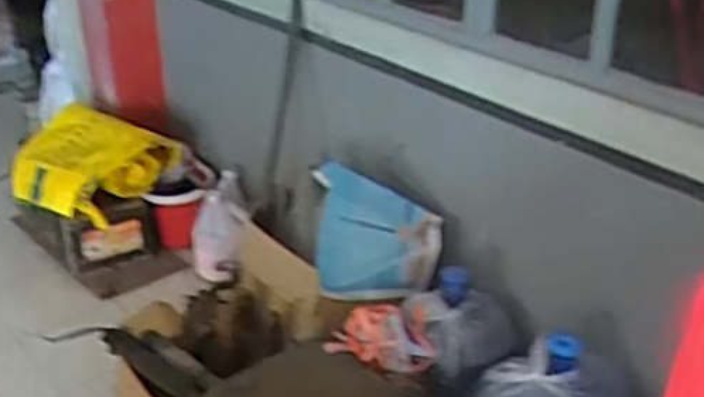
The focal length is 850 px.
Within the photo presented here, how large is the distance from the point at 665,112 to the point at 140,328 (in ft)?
4.348

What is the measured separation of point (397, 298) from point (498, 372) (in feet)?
0.974

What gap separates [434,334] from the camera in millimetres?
1737

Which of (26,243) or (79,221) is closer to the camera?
(79,221)

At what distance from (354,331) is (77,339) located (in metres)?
0.706

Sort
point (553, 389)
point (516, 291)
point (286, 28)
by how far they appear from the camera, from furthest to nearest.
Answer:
point (286, 28)
point (516, 291)
point (553, 389)

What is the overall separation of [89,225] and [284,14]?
2.719ft

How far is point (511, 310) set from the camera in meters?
1.755

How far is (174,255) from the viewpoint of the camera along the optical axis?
265.4 centimetres

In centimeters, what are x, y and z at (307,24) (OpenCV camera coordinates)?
(-12.1, -47.1, 229.7)

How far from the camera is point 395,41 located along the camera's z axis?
5.886ft

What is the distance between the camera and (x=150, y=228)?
8.429ft

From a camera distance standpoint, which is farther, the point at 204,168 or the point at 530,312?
the point at 204,168

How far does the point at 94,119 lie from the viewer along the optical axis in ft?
7.936

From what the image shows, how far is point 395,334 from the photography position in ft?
5.553

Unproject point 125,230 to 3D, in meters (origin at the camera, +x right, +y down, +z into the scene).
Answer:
(-0.675, 0.097, 2.503)

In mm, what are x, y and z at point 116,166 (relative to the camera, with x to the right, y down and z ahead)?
(-671, -93, 2396)

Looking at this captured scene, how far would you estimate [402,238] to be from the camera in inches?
75.80

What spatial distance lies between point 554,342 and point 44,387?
3.834 ft

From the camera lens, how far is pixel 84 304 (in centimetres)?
238.9

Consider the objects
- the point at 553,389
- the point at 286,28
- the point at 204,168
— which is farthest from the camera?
the point at 204,168

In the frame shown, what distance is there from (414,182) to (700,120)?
0.987 metres
